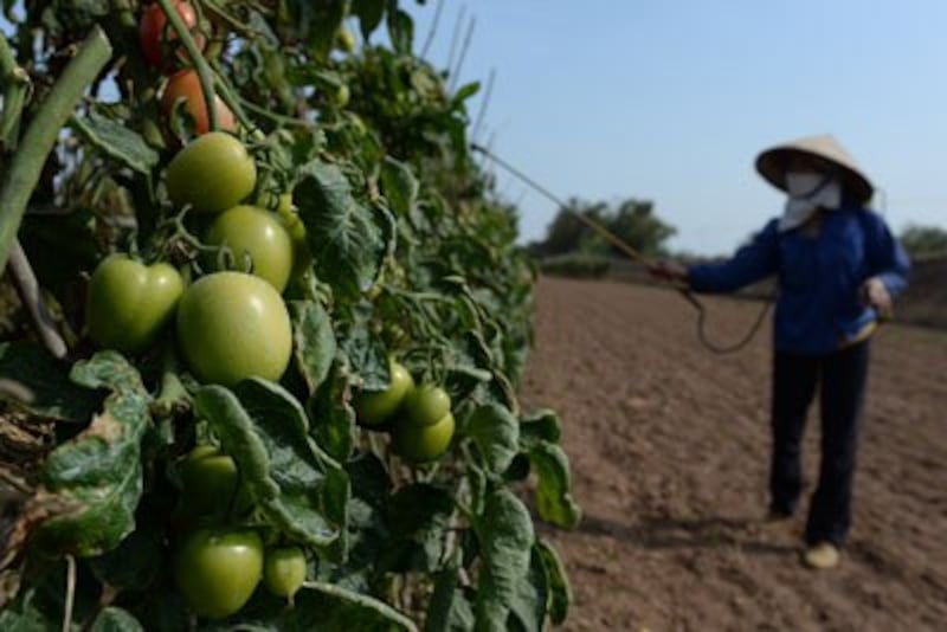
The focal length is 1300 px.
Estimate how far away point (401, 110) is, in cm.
385.1
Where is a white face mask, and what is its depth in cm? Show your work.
Pixel: (807, 197)
Endpoints: (779, 220), (837, 178)
Apparent size = √((837 − 779)² + (220 − 178)²) = 72 px
Real size ≈ 26.7 cm
Distance = focal length × real size ÷ apparent size = 1300 × 26.7 ÷ 72 = 482.1 cm
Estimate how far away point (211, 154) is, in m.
2.299
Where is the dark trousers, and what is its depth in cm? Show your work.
Pixel: (833, 436)
Endpoints: (812, 542), (824, 355)
Apparent size = √((824 − 812)² + (542 − 355)²) = 187 px
Real size ≈ 68.5 cm
Distance = focal length × real size ÷ apparent size = 1300 × 68.5 ÷ 187 = 476.2 cm
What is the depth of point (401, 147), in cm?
396.3
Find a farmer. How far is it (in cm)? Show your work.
Pixel: (816, 321)
Endpoints: (816, 136), (819, 566)
Apparent size = √((819 − 816)² + (566 − 136)²) = 430 px
Real size ≈ 157.8 cm
Distance = focal length × real size ÷ apparent size = 1300 × 157.8 ÷ 430 = 477.1 cm
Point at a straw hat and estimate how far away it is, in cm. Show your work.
Pixel: (819, 154)
Endpoints: (761, 153), (870, 181)
Apparent size = √((870 − 761)² + (181 − 153)²) = 113 px
Real size ≈ 41.9 cm
Distance = focal length × real size ÷ apparent size = 1300 × 41.9 ÷ 113 = 482.0 cm
